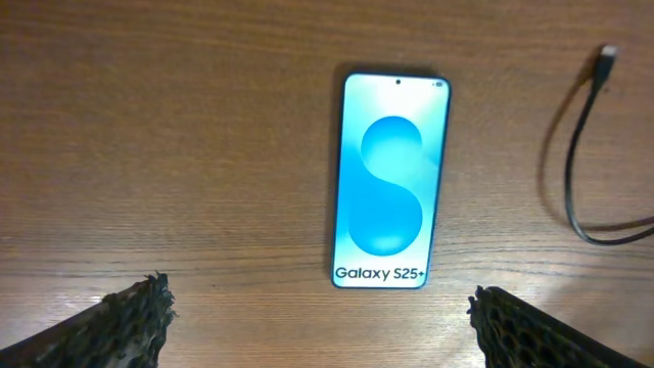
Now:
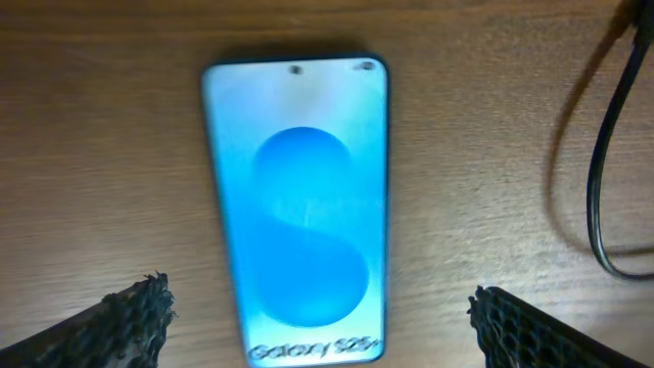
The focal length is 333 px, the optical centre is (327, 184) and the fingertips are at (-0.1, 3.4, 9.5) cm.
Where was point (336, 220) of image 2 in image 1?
[407, 179]
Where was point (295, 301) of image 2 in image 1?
[373, 234]
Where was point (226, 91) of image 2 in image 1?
[356, 89]
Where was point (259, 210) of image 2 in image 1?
[361, 167]
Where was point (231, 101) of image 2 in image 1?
[358, 96]
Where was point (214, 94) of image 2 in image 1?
[346, 91]
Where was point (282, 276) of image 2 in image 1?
[367, 215]
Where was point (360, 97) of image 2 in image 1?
[432, 102]
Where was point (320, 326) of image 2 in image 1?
[385, 256]
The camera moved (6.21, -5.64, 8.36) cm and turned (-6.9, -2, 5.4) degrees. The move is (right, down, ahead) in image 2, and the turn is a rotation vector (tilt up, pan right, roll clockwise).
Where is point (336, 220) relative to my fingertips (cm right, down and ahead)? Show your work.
Same point in image 1: (407, 179)
Lens distortion: small
With the camera's turn undone = (407, 179) rotated by (6.9, 2, -5.4) degrees = (418, 130)
Parallax in y = 130 - 220 = -90 px
Pixels from centre = 130 - 184 = -54 px
Depth = (focal length * move down - pixels from centre * move ahead) / parallax = (333 * (-5.64) - (-54) * 8.36) / (-90) = (-1878.12 - (-451.44)) / (-90) = -1426.68 / (-90) = 15.9 cm
Right of the camera = (x - centre x) * depth / focal length = (336 - 327) * 15.9 / 333 = 0.4 cm
Down from the camera = (y - centre y) * depth / focal length = (220 - 184) * 15.9 / 333 = 1.7 cm
From the fingertips = (right, down, depth) - fingertips = (0.4, 1.7, 15.9) - (-0.1, 3.4, 9.5) = (0.5, -1.7, 6.4) cm
Between the fingers? no
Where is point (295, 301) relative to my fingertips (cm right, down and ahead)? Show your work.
Same point in image 1: (373, 234)
Lens distortion: small
With the camera's turn undone = (373, 234) rotated by (6.9, 2, -5.4) degrees = (387, 189)
Parallax in y = 189 - 301 = -112 px
Pixels from centre = 189 - 184 = 5 px
Depth = (focal length * move down - pixels from centre * move ahead) / parallax = (333 * (-5.64) - 5 * 8.36) / (-112) = (-1878.12 - 41.8) / (-112) = -1919.92 / (-112) = 17.1 cm
Right of the camera = (x - centre x) * depth / focal length = (295 - 327) * 17.1 / 333 = -1.6 cm
Down from the camera = (y - centre y) * depth / focal length = (301 - 184) * 17.1 / 333 = 6.0 cm
From the fingertips = (right, down, depth) - fingertips = (-1.6, 6.0, 17.1) - (-0.1, 3.4, 9.5) = (-1.5, 2.6, 7.6) cm
Between the fingers? no
